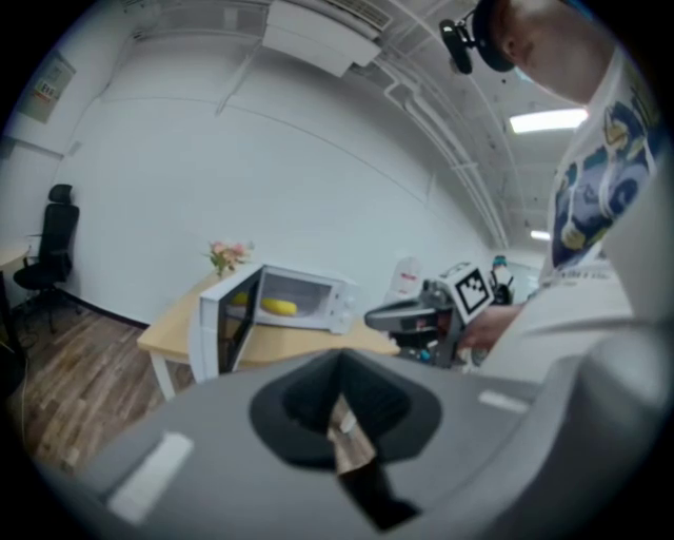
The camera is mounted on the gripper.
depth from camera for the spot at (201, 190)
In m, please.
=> 0.94m.
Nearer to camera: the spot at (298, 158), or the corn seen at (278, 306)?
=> The corn seen at (278, 306).
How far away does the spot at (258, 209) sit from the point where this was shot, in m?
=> 1.18m.
